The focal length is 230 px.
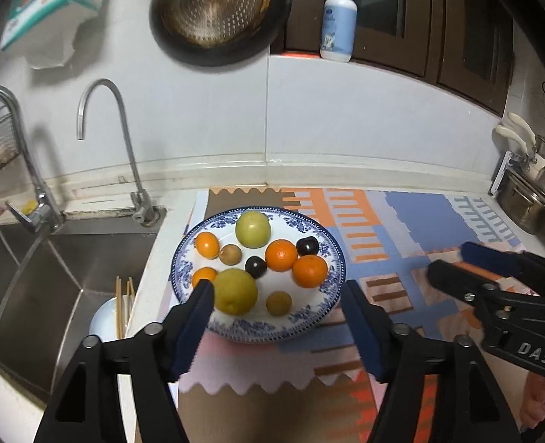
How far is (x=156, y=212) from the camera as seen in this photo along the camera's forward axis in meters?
0.389

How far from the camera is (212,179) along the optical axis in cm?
43.4

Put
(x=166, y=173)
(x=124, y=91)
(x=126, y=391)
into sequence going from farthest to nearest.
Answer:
(x=166, y=173) > (x=124, y=91) > (x=126, y=391)

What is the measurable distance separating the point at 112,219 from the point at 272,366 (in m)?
0.387

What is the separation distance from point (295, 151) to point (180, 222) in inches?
9.67

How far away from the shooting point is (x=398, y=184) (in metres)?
0.471

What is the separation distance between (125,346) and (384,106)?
0.490 meters

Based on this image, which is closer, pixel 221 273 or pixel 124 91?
pixel 221 273

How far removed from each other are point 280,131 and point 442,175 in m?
0.414

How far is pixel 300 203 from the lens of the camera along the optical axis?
1.326 ft

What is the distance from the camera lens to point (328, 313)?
0.746 ft

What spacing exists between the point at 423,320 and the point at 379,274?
88 millimetres

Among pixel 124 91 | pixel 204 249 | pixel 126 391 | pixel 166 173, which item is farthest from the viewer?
pixel 166 173

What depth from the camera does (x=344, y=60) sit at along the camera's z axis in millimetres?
331

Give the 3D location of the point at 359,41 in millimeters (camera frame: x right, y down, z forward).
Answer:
(173, -365, 344)

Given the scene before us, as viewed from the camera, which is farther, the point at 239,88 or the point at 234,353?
the point at 239,88

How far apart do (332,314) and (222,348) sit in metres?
0.124

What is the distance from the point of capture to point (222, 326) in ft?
0.703

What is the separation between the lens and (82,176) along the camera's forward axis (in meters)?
0.396

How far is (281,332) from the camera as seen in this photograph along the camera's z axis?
0.211m

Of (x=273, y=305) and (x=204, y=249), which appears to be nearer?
(x=273, y=305)

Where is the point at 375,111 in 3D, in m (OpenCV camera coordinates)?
(0.195, -0.211, 0.381)

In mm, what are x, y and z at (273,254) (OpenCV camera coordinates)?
(1, 38, 271)
